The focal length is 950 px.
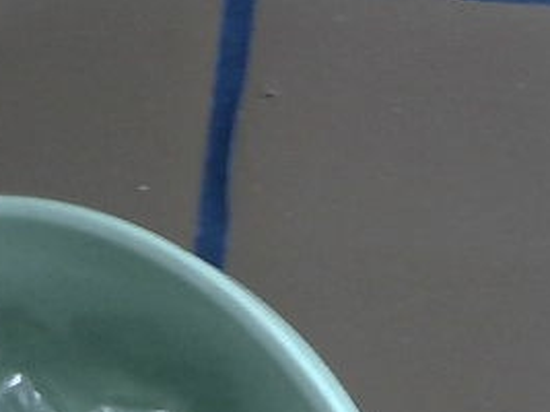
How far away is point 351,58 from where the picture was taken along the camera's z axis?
283 mm

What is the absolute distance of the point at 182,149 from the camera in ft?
0.949

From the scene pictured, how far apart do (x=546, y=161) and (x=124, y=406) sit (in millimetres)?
138

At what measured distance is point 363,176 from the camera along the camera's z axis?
0.282 m

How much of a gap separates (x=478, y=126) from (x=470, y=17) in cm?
3.3

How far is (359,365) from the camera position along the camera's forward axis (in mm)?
280

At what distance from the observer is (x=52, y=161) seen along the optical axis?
294 millimetres

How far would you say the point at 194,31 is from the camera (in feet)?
0.949

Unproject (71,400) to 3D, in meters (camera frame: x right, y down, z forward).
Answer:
(-0.044, 0.042, 0.215)

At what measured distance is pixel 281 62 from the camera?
0.285 meters

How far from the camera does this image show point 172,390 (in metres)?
0.217

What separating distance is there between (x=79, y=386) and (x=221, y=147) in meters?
0.095

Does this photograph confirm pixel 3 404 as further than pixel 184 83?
No

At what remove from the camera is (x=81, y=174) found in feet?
0.962

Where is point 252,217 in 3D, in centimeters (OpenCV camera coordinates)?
(-0.7, 0.3, 28.6)

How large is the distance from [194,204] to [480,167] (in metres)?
0.086

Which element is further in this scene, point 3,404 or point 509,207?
point 509,207

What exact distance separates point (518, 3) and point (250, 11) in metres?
0.081

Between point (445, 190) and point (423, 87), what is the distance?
31mm

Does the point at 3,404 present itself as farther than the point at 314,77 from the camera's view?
No

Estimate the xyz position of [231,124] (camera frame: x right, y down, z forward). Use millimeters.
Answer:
(-13, -25, 287)
